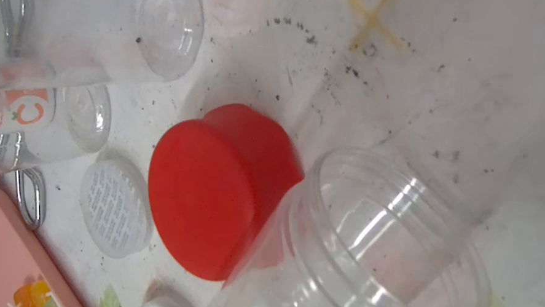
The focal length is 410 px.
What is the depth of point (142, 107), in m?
0.233
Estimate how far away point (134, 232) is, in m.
0.249
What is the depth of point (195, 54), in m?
0.202
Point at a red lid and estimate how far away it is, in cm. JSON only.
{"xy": [224, 167], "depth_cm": 16.0}
